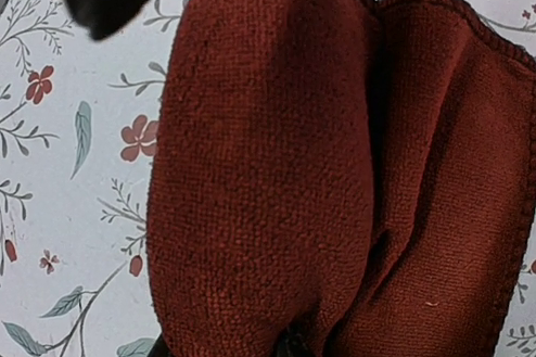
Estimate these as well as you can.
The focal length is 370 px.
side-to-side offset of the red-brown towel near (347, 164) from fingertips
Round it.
Right by 1in.
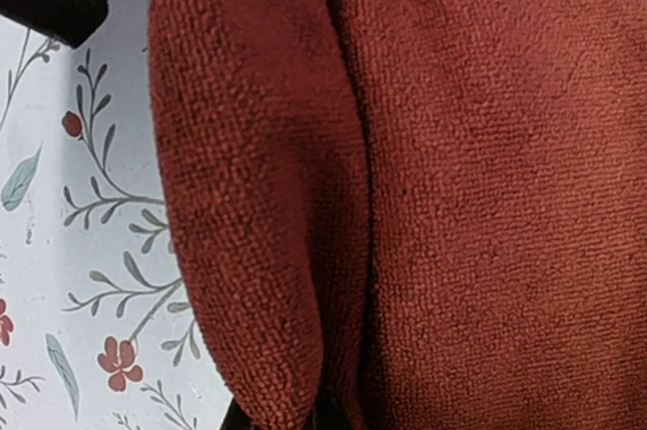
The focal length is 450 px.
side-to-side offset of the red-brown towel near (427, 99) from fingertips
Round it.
Right by 1in.
